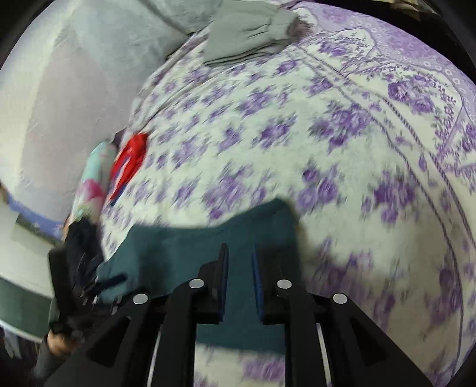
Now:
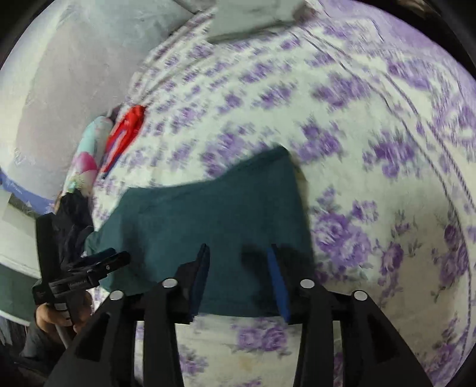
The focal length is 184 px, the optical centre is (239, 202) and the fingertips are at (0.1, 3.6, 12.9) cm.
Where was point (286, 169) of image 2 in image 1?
[285, 222]
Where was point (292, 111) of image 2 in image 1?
[291, 151]
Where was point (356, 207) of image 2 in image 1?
[352, 257]
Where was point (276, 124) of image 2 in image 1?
[275, 166]
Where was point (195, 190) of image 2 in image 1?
[201, 235]
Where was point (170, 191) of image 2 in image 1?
[176, 233]
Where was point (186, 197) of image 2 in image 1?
[192, 242]
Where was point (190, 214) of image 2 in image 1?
[195, 259]
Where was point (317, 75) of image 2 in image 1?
[315, 105]
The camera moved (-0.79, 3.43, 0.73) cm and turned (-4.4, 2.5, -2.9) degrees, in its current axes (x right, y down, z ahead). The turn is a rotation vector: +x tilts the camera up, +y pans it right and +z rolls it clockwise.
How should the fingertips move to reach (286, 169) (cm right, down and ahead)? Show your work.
Match in image 1: (285, 222)
Lens distortion: small
With the camera's turn undone = (285, 222) rotated by (4.4, -2.5, 2.9) degrees = (276, 210)
Disparity in y = 210 - 169 = 41 px
Pixels from centre = 210 - 202 = 8 px
Depth = (focal length · move down - pixels from centre · move ahead) / disparity = (184 · 3.43 - 8 · 0.73) / 41 = (631.12 - 5.84) / 41 = 625.28 / 41 = 15.3 cm
Right of the camera ≈ 4.1 cm
Down from the camera ≈ -2.8 cm
Offset = (right, down, depth) - fingertips = (4.1, -2.8, 15.3) - (0.1, 3.6, 12.9) = (4.0, -6.4, 2.4) cm
If I closed now, would that point be between the fingertips? no
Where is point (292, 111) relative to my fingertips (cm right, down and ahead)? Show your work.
Match in image 1: (291, 151)
Lens distortion: too large to triangulate
Estimated depth ≈ 18.5 cm
Right of the camera ≈ 6.1 cm
Down from the camera ≈ -10.4 cm
Offset = (right, down, depth) - fingertips = (6.1, -10.4, 18.5) - (0.1, 3.6, 12.9) = (6.0, -14.0, 5.6) cm
If I closed now, would that point be between the fingertips? no
